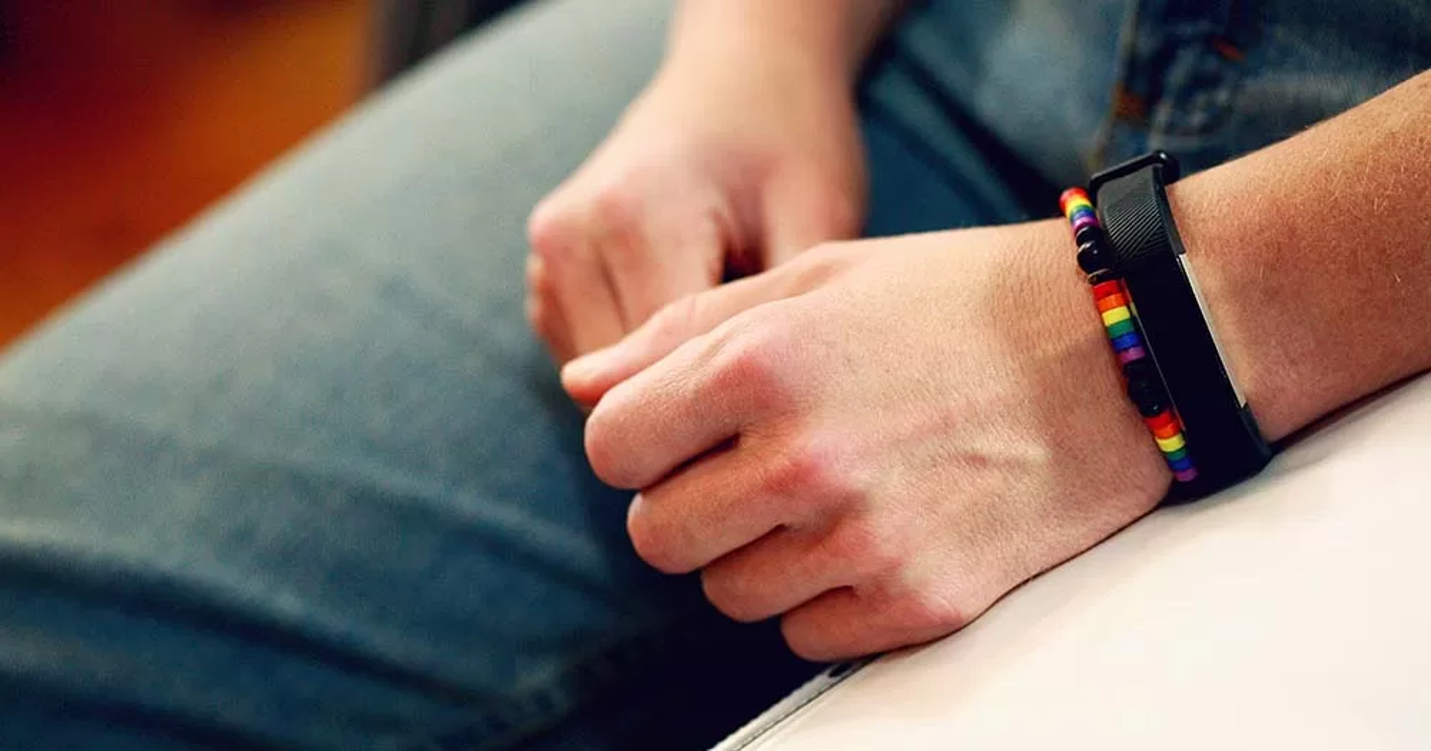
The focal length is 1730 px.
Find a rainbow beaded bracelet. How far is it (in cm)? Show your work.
Location: (1125, 334)
Endpoints: (1068, 190), (1185, 479)
Span in the image = sqrt((1185 - 1068)^2 + (479 - 190)^2) = 312 px
Physical span ≈ 5.7 cm
Distance = focal length * physical span / span in the image = 1730 * 5.7 / 312 = 31.6 cm
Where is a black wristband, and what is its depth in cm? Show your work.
Location: (1178, 321)
Endpoints: (1121, 166), (1235, 481)
Span in the image = sqrt((1235 - 1121)^2 + (481 - 166)^2) = 335 px
Physical span ≈ 6.0 cm
Distance = focal length * physical span / span in the image = 1730 * 6.0 / 335 = 31.0 cm
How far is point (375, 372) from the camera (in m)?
0.432
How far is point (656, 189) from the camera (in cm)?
39.5
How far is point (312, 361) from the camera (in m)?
0.435
